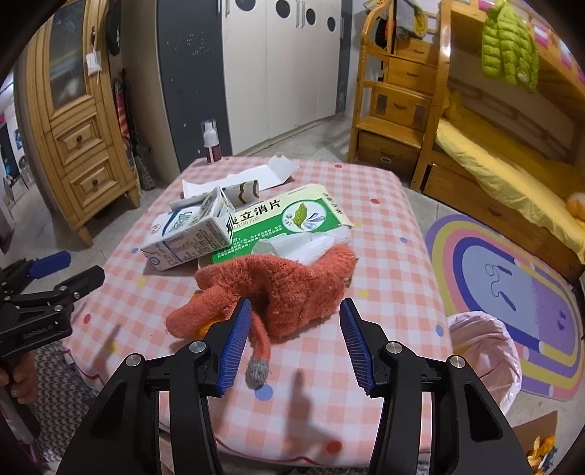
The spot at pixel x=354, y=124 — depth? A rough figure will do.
1154 millimeters.
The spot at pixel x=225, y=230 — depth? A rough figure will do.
215 millimeters.
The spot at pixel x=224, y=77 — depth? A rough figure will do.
927 millimeters.
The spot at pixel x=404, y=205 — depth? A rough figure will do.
354 millimeters.
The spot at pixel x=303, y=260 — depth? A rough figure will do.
168 millimeters.
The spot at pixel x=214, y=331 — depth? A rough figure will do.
88 millimeters.
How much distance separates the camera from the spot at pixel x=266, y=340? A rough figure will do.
168 millimeters.
